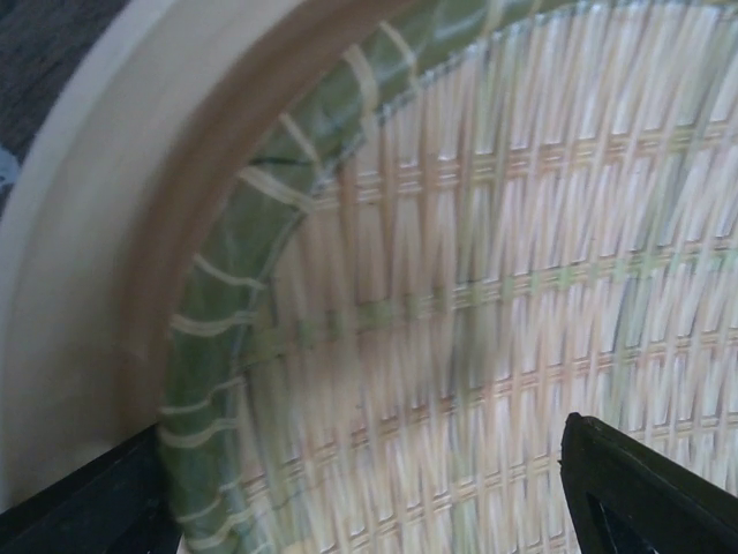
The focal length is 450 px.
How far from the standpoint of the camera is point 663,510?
0.204 feet

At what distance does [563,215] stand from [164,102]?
83 mm

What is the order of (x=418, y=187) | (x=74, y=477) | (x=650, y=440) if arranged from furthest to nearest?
(x=650, y=440) > (x=418, y=187) > (x=74, y=477)

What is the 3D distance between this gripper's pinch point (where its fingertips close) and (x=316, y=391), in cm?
1.7

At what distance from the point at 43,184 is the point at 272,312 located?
0.143 feet

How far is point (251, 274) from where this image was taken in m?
0.081

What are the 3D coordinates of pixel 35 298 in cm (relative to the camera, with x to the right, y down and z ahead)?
(-5.9, 0.3, 7.8)

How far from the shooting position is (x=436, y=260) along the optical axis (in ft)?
0.314

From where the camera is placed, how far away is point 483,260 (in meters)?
0.099

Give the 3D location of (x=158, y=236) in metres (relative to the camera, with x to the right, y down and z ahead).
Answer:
(-0.039, -0.008, 0.082)

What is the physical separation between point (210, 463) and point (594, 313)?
95mm

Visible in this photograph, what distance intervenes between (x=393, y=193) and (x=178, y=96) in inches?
1.64

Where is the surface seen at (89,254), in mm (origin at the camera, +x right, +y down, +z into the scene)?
(-50, -5, 79)

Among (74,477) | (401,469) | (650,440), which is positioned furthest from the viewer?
(650,440)

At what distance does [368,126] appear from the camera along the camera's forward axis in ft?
0.267

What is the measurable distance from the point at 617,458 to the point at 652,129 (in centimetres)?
7.1

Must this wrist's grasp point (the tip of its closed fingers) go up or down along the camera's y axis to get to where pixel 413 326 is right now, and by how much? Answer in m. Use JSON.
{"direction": "up", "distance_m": 0.025}

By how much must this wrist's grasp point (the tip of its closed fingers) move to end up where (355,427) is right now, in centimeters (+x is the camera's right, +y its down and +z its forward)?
(-0.5, -0.1, 0.7)

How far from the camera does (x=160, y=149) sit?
3.07 inches

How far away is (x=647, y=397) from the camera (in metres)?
0.126

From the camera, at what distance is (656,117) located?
0.322 ft

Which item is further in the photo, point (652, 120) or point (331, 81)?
point (652, 120)

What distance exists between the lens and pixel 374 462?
10.7 cm

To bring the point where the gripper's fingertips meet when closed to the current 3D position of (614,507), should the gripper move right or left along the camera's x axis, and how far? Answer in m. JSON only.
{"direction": "right", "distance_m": 0.040}

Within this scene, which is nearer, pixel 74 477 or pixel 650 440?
pixel 74 477

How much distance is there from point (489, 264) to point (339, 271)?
0.034m

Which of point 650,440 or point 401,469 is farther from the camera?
point 650,440
